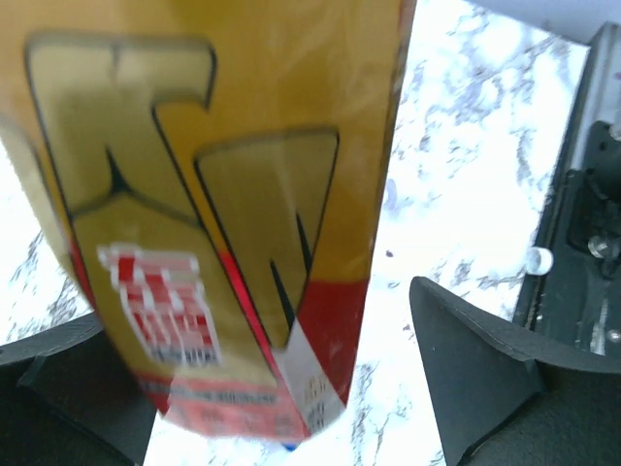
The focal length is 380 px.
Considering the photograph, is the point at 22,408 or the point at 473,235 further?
the point at 473,235

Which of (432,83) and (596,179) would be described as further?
(432,83)

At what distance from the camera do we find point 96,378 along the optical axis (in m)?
0.090

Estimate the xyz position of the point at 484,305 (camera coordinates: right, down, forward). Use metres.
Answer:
(0.177, 0.070, 0.392)

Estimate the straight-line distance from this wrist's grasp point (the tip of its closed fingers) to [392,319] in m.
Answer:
0.253

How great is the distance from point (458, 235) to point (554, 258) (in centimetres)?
10.9

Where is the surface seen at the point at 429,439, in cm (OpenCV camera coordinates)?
(10.3, 18.0, 33.7)

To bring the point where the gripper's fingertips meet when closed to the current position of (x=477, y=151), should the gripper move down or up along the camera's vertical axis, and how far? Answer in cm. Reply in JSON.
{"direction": "up", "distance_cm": 12.6}

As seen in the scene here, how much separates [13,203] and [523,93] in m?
0.641

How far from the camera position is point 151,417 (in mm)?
119

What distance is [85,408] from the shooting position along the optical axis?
0.280 ft

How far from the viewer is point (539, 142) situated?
0.484 meters

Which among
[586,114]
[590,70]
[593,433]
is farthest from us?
[590,70]

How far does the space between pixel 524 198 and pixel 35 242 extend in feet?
1.779

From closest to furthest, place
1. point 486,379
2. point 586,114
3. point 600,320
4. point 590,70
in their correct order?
point 486,379 → point 600,320 → point 586,114 → point 590,70

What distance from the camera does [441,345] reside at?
0.116 meters

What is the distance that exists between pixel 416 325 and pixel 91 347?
4.15 inches

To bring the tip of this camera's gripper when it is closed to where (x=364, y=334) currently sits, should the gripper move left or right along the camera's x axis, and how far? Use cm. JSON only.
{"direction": "right", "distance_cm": 5.6}

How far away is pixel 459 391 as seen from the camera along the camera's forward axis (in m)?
0.101

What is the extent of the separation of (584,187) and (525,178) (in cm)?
7.1

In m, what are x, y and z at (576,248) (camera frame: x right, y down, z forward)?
(0.295, 0.012, 0.422)

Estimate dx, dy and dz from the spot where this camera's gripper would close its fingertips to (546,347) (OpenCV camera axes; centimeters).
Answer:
(5.7, 0.5, -6.8)

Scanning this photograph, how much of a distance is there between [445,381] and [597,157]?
0.504m

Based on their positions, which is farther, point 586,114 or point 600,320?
point 586,114

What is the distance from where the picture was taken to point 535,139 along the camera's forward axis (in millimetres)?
485

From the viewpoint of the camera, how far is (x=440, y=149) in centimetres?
46.8

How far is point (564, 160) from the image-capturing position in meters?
0.475
